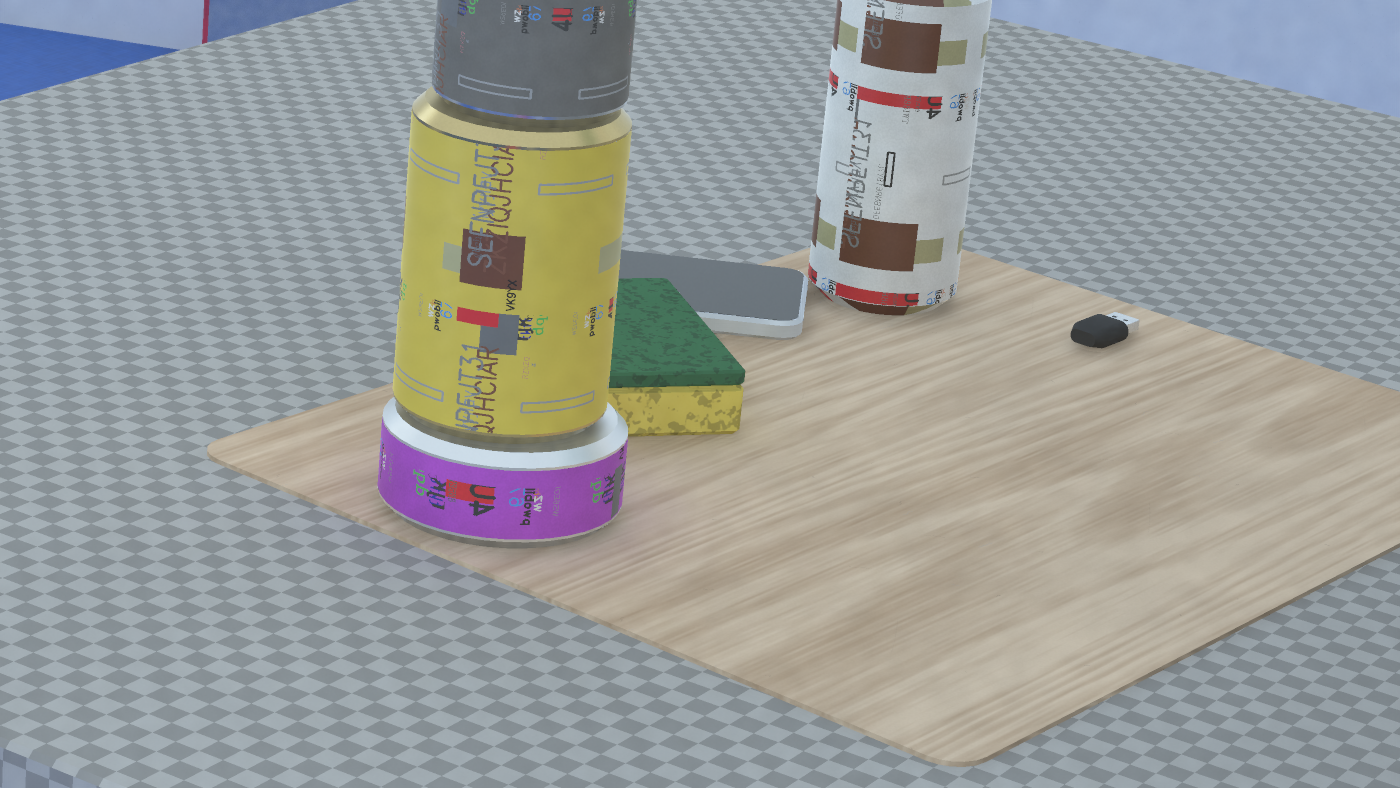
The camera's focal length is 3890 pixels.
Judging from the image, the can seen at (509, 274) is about 0.11 m long.
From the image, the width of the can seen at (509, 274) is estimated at 0.07 m.
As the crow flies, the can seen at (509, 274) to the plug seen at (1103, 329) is 0.35 m.
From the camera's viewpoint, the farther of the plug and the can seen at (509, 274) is the plug.
